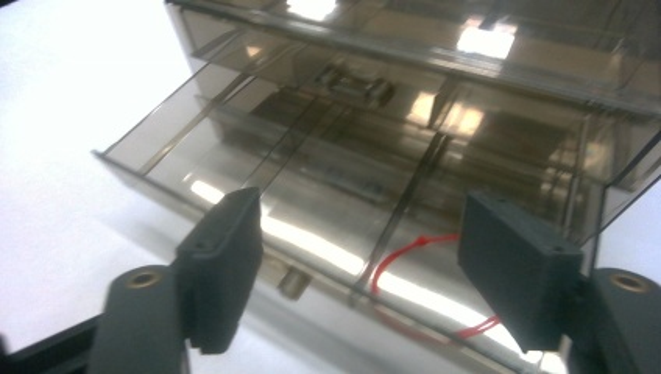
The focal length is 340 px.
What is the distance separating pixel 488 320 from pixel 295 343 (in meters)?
0.10

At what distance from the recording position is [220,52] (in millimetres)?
190

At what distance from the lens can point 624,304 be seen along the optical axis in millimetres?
56

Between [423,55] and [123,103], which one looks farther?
[123,103]

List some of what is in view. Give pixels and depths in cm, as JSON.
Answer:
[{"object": "small round metal-coloured knob", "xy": [290, 282], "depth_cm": 13.7}]

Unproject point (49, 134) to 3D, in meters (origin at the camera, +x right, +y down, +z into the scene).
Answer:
(-0.235, -0.044, 0.281)

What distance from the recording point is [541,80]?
0.394 ft

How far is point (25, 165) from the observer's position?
259 millimetres

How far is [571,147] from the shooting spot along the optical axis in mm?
128

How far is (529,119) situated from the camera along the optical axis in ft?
0.42

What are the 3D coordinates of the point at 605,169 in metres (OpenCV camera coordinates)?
(0.104, -0.007, 0.127)

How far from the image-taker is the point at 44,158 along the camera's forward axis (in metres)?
0.26

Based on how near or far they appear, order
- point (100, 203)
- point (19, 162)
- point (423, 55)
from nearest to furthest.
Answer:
point (423, 55)
point (100, 203)
point (19, 162)

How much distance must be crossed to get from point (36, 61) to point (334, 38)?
0.38m

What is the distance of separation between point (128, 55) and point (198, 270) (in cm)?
38.2

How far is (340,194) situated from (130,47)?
1.021 feet

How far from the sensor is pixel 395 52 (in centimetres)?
13.8

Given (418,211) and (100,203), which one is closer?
(418,211)
